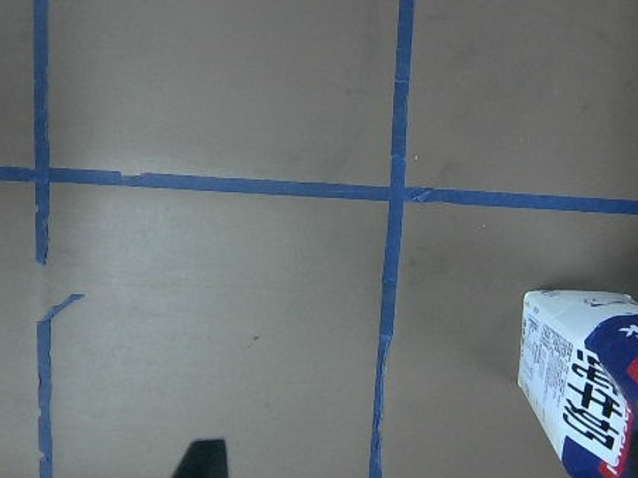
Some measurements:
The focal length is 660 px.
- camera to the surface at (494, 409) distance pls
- 474 millimetres
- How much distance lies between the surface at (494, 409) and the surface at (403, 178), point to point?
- 181 millimetres
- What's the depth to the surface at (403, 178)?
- 448 millimetres
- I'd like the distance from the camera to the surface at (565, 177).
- 438 millimetres
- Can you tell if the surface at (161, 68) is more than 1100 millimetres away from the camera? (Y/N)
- N
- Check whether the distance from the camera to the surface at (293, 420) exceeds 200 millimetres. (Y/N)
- Y
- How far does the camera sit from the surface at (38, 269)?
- 483 millimetres
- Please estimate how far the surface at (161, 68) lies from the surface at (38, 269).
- 167 millimetres
